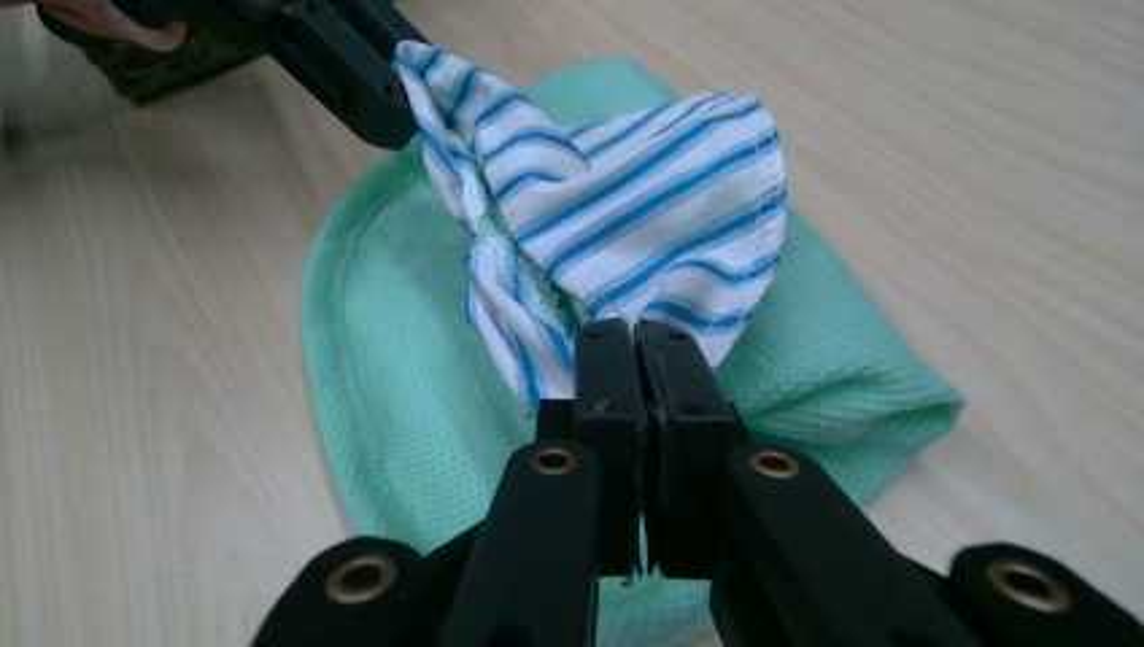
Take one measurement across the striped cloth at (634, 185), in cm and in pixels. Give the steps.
Actual span ~ 7.5 cm
Edge pixels: (466, 228), (777, 150)
Span in the image = sqrt((777 - 466)**2 + (228 - 150)**2) = 321 px
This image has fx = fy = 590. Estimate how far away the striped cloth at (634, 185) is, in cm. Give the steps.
Depth = focal length * actual span / span in the image = 590 * 7.5 / 321 = 13.8 cm
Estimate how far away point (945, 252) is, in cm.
17.4
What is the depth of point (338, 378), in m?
0.175
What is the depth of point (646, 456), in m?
0.081
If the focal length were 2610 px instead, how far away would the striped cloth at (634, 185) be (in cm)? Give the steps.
Depth = focal length * actual span / span in the image = 2610 * 7.5 / 321 = 61.0 cm
